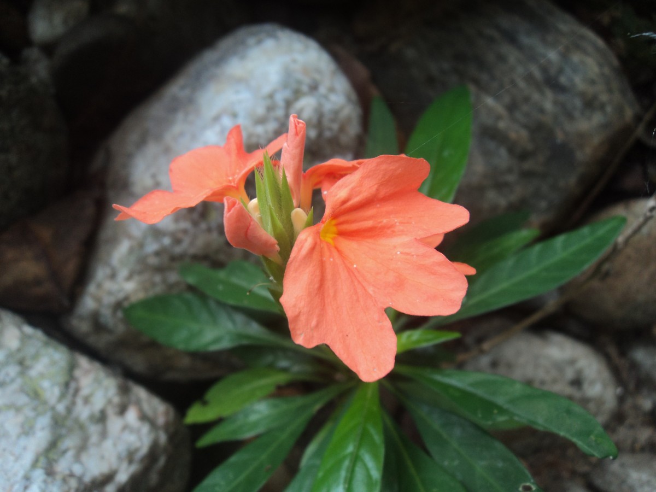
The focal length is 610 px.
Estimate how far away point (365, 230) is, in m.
0.134
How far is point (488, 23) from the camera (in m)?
0.251
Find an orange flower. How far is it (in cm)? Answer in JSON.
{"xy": [373, 263], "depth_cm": 13.0}
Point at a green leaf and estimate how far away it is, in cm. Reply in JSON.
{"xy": [515, 405], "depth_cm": 16.3}
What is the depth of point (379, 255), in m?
0.130
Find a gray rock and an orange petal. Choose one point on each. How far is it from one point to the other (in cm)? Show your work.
Gray rock: pixel (176, 130), depth ≈ 23.2 cm
Orange petal: pixel (335, 308), depth ≈ 12.7 cm
Difference across the image ≈ 8.3 cm
Depth difference = 23.2 − 12.7 = 10.5 cm
Distance = √(difference across the image² + depth difference²) = √(8.3² + 10.5²) = 13.4 cm
